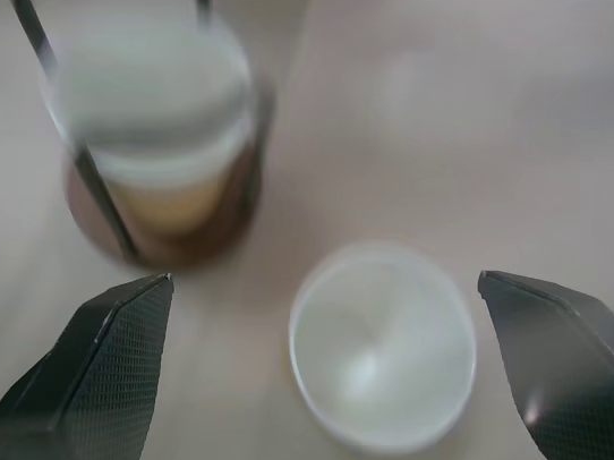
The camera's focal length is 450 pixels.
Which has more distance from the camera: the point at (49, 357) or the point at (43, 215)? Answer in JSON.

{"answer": "point at (43, 215)"}

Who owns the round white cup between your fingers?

Can't tell from the photo.

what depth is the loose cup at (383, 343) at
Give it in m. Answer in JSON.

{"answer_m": 0.252}

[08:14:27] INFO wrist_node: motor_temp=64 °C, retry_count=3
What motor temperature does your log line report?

The log line reports a motor temperature of 64 °C.

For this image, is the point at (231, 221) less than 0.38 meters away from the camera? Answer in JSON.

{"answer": true}

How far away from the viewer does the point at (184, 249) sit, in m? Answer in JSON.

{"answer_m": 0.247}

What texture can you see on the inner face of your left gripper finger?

It has a fine ribbed or grid-like texture.

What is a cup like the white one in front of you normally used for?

Holding drinks.

